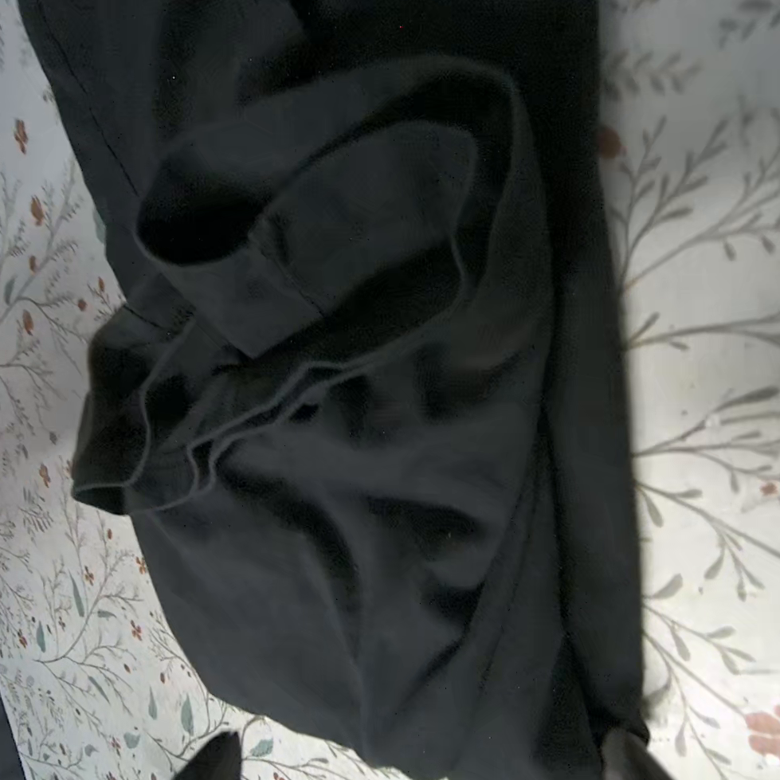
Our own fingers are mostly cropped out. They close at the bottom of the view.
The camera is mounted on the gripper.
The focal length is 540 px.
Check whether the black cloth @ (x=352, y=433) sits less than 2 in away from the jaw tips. No
